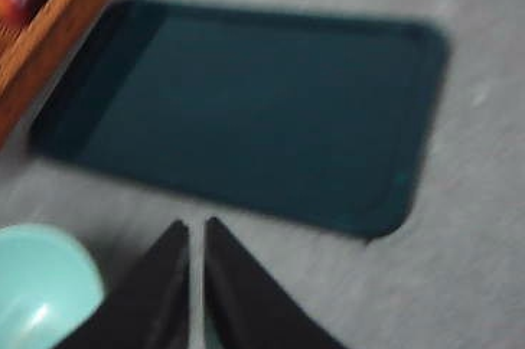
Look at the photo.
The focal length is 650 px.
| the bowl at (19,287) lateral side relative to the gripper | left |
| the bowl at (19,287) forward offset from fingertips along the gripper's pointing direction (inches) | 8 |
| range to the dark teal plate at (292,116) from gripper tips (inches) | 12 |
